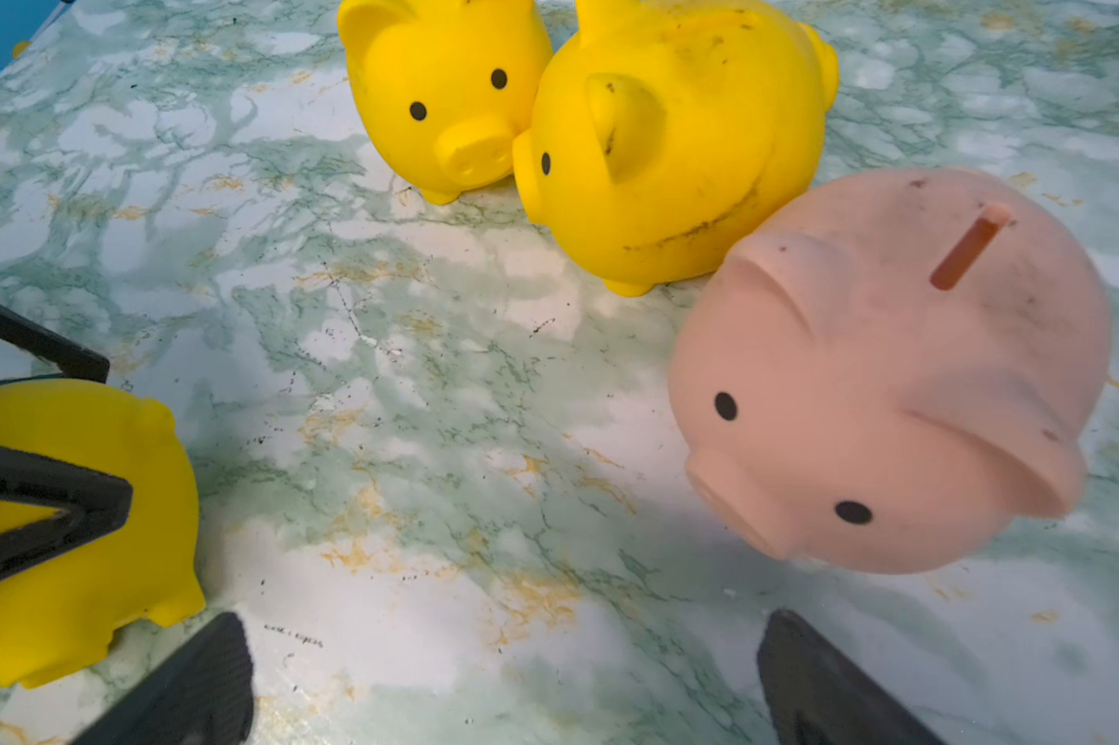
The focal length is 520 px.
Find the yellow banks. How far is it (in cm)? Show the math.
Position in the image: (441, 60)
Endpoints: (351, 87), (549, 38)
Apparent span = sqrt((549 - 351)^2 + (87 - 38)^2) = 204 px
Real span ≈ 8.9 cm
Distance = focal length * real span / apparent span = 520 * 8.9 / 204 = 22.7 cm
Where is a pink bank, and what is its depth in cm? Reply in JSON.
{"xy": [890, 370], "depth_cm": 12.1}
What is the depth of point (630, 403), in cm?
23.0
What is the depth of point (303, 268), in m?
0.297
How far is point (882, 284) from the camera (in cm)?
12.8
